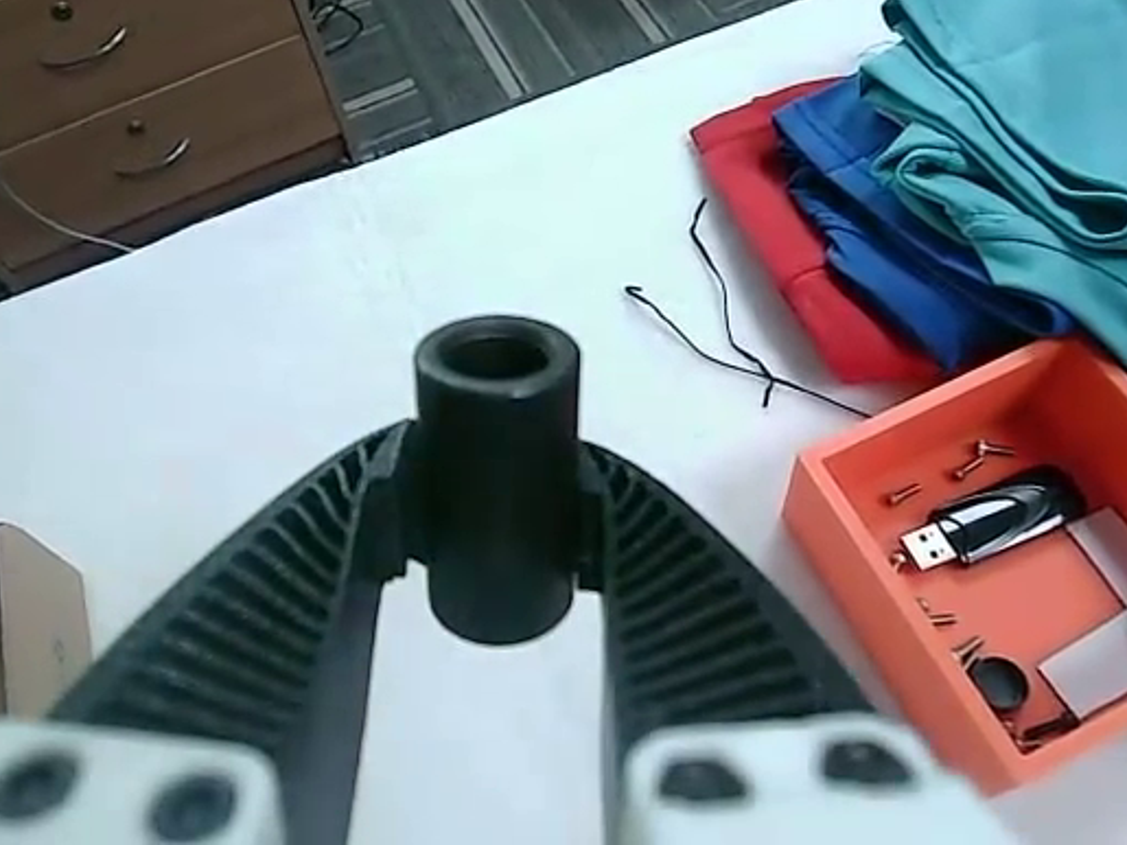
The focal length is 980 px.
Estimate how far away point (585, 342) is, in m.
0.381
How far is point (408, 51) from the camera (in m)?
1.418
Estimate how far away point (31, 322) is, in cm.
42.2
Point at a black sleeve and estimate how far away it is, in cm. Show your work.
Position in the image: (495, 452)
Endpoints: (412, 480), (581, 480)
Size in the image = 581 - 412 = 169 px
Real size ≈ 2.3 cm
Depth = focal length * real size / size in the image = 980 * 2.3 / 169 = 13.3 cm
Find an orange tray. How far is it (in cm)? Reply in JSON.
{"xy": [913, 452], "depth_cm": 32.1}
